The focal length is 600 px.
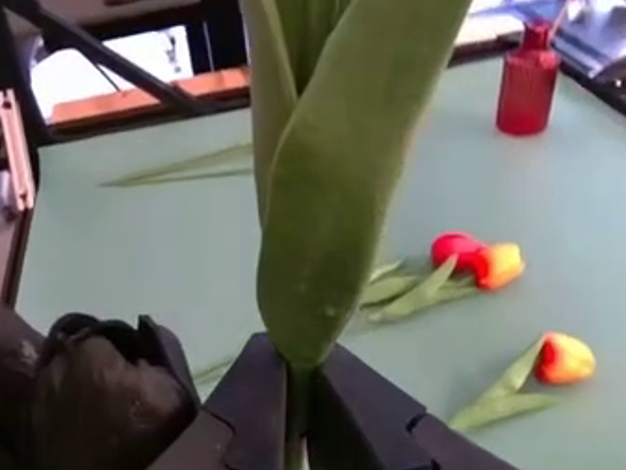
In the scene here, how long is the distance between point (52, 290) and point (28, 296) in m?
0.02

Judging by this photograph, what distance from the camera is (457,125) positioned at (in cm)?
78.9

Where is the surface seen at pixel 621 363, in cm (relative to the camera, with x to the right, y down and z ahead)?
(23.4, 9.9, 48.2)

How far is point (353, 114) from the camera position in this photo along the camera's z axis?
3.17 inches

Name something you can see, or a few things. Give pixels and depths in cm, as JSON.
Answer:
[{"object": "red vase", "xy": [528, 82], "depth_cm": 72.0}, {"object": "broad leaf", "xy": [348, 166], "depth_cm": 8.3}]

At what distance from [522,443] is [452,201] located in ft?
0.96

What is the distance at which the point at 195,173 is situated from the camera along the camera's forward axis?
739 mm

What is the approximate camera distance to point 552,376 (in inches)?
18.18

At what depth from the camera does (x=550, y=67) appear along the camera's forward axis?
0.71 meters

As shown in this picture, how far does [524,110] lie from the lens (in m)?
0.74

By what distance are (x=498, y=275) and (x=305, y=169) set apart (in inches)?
19.09

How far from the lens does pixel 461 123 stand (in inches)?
31.11

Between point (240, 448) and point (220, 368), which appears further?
point (220, 368)

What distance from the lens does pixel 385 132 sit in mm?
82

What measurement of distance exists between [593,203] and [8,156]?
669 mm

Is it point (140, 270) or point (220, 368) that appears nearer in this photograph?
point (220, 368)

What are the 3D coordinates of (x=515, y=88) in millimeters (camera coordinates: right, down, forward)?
(231, -169, 730)

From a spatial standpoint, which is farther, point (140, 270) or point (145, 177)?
point (145, 177)
